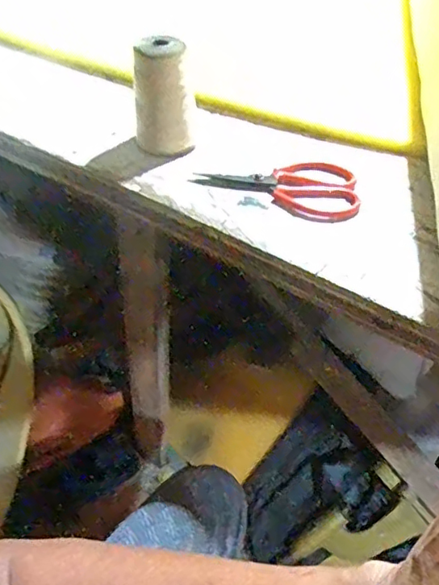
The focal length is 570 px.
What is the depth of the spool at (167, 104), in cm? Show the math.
Edge pixels: (160, 35), (167, 158)
Real size ≈ 13.2 cm
Size in the image = √((167 − 160)² + (158 − 35)²) = 123 px
Distance = focal length × real size / size in the image = 570 × 13.2 / 123 = 61.2 cm
